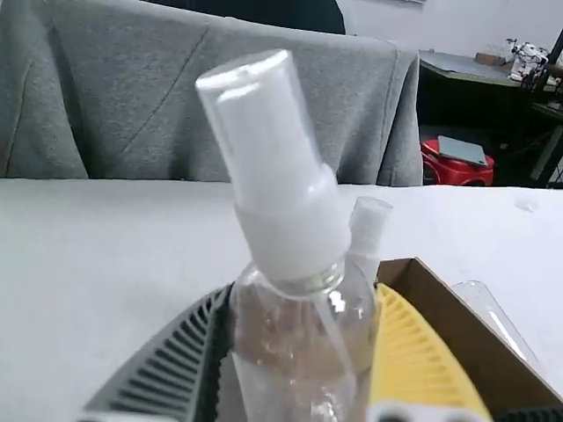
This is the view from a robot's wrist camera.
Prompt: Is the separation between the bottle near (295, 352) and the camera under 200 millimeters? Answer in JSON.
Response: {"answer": true}

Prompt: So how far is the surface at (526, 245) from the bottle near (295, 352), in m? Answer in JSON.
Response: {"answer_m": 0.473}

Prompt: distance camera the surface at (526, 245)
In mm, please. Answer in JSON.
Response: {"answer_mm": 479}

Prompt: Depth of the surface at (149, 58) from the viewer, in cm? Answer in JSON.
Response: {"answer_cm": 43.8}

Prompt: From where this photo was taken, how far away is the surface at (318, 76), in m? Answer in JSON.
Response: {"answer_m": 0.505}

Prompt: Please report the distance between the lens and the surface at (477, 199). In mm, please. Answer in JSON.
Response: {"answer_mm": 561}

